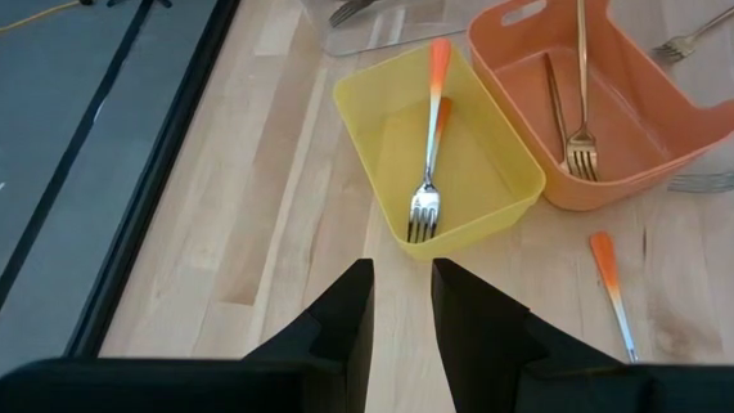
farther from viewpoint the yellow tray @ <442, 160> vs the surface at <40, 155> ... surface at <40, 155>
est. distance the surface at <440, 157> to the yellow tray @ <442, 160> (millimeters) ... 4
the surface at <728, 247> distance from lens (millimeters) ... 337
